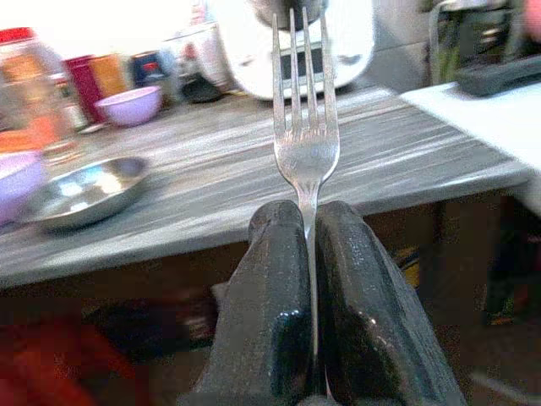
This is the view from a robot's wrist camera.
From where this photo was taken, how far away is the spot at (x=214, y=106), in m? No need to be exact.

Approximately 0.79 m.

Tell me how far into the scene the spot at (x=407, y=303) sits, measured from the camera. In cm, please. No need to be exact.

Approximately 6 cm.

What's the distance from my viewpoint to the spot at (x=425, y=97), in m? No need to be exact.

Approximately 0.60 m.

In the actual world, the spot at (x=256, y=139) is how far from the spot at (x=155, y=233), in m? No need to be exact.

Approximately 0.25 m.

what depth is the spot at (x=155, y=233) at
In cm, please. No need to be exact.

Approximately 34 cm.

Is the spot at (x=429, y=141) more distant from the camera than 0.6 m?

No.

